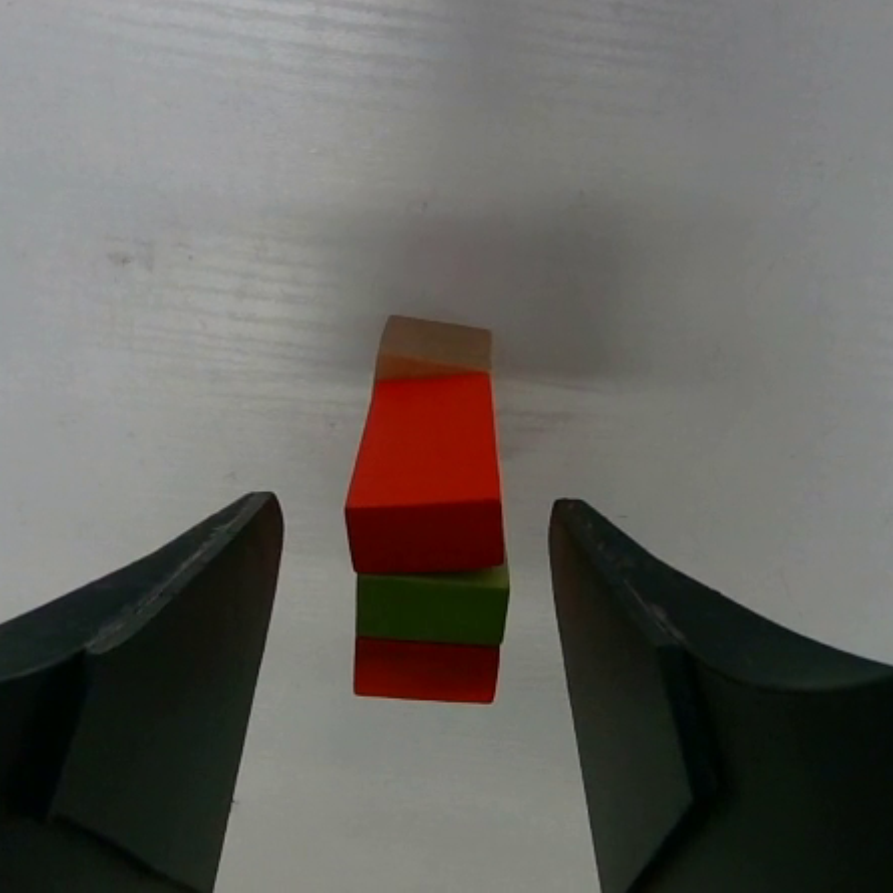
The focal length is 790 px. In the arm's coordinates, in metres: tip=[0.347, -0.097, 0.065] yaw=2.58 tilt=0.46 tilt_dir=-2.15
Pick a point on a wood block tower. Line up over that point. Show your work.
Wood block tower: at (422, 506)
Going straight down, the gripper lands at: (414, 513)
Offset right in the picture ≈ 0.003 m
Offset up in the picture ≈ 0.016 m
Picture right, in the arm's axes = (cos(yaw), sin(yaw)) = (cos(2.58), sin(2.58)) = (-0.846, 0.533)
Picture up, in the arm's axes = (-sin(yaw), cos(yaw)) = (-0.533, -0.846)
Move = offset right * picture right + offset up * picture up = 0.003 * (-0.846, 0.533) + 0.016 * (-0.533, -0.846) = (-0.011, -0.012) m
Goal = tip + move = (0.347, -0.097) + (-0.011, -0.012) = (0.336, -0.109) m
Length of the move = sqrt((-0.011)^2 + (-0.012)^2) = 0.016 m
Lined up before the move (within 0.02 m)? 0.016 < 0.02, so yes
